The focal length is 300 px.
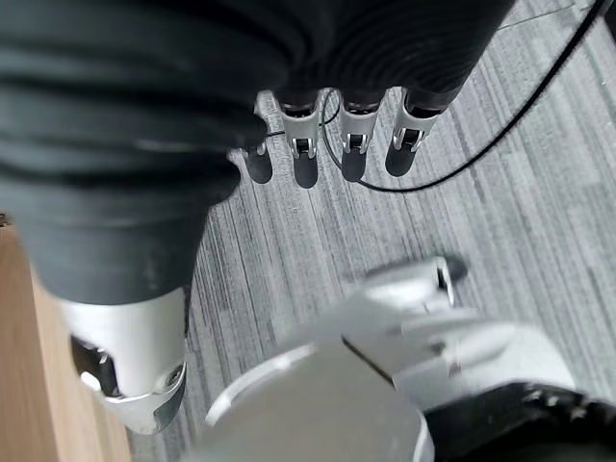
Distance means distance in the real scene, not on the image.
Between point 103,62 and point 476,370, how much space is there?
7.05 inches

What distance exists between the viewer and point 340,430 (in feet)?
0.329

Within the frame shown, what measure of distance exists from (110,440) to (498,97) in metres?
1.053

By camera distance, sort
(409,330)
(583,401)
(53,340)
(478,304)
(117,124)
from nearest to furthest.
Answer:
(117,124) → (583,401) → (409,330) → (478,304) → (53,340)

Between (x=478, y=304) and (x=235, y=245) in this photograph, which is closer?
(x=478, y=304)

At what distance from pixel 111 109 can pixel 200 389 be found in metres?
0.702

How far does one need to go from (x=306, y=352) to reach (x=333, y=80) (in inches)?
4.30

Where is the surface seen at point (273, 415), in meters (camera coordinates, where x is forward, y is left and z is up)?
(0.111, 0.007, -0.062)

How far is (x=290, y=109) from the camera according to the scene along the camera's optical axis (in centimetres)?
11.3

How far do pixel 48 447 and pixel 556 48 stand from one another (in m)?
1.332

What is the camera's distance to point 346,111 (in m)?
0.140

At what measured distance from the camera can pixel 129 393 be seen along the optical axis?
0.074 meters

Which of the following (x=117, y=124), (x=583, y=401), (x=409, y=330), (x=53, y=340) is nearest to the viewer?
(x=117, y=124)

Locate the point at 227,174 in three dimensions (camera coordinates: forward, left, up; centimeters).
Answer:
(6.3, 1.4, 1.5)

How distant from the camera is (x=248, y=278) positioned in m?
0.657

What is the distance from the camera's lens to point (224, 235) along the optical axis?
681 millimetres

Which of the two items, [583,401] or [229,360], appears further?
[229,360]

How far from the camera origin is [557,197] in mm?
573

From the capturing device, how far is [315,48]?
6.4cm

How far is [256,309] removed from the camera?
0.644 m

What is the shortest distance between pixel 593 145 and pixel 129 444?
1118 mm

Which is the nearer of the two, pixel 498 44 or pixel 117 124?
pixel 117 124

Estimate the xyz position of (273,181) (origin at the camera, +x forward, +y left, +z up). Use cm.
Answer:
(67.8, 4.5, 14.2)
